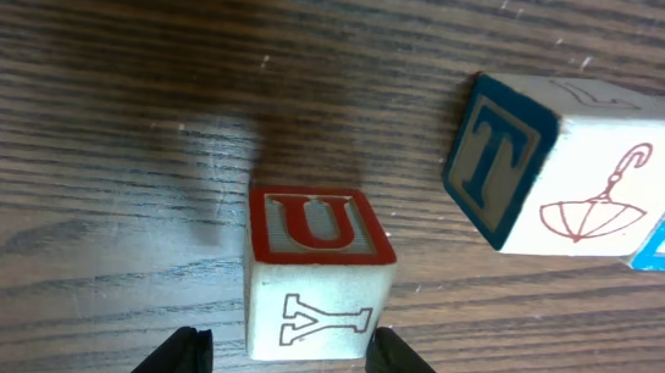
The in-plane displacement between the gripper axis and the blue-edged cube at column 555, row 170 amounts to 5.1cm to the right and 4.8cm up.
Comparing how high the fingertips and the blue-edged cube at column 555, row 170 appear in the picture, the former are lower.
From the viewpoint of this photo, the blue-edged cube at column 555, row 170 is 7.1cm away.
